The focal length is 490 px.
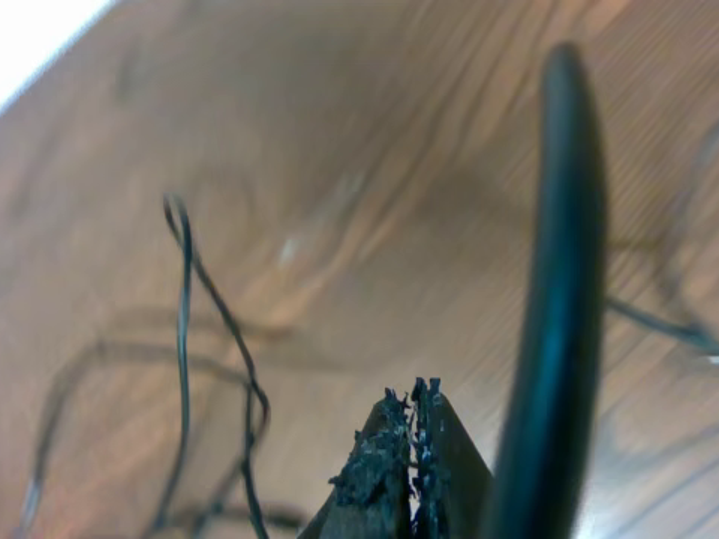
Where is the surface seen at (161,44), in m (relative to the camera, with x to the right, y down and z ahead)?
(-0.169, -0.193, 0.427)

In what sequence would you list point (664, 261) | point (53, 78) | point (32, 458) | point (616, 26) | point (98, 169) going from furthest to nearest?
point (53, 78) → point (98, 169) → point (32, 458) → point (616, 26) → point (664, 261)

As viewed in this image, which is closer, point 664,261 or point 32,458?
point 664,261

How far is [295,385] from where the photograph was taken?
13.32 inches

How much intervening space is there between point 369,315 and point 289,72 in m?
0.204

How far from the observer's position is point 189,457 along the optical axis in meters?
0.349

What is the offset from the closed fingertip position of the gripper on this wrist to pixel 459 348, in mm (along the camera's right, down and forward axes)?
(58, 17, 218)

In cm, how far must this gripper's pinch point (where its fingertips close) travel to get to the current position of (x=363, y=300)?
24.2

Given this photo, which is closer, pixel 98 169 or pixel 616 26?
pixel 616 26

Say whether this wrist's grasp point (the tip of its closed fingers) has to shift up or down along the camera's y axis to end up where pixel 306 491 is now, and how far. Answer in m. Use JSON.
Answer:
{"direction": "down", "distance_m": 0.112}

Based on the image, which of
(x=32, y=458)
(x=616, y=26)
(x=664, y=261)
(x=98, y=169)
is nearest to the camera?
(x=664, y=261)

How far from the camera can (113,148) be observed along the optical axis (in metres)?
0.419

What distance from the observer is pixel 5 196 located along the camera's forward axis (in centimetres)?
44.1

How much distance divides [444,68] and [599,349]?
22.5 centimetres

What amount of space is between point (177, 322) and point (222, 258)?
5.8 cm

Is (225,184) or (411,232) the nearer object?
(411,232)

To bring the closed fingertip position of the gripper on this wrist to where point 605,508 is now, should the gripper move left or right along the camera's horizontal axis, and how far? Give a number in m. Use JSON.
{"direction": "right", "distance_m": 0.137}

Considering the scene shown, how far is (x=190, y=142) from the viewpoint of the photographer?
399mm

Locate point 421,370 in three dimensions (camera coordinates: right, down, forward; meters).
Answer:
(0.041, 0.066, 0.317)

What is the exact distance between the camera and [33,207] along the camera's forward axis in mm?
430

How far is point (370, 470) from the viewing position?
0.233ft

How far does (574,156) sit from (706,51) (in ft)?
0.369

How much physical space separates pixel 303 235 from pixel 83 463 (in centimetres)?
23.3

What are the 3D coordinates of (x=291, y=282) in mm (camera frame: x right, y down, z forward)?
(-48, 9, 353)

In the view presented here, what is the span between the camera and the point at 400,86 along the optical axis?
35.9 cm

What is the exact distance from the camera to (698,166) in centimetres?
29.2

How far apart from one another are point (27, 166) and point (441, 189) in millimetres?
360
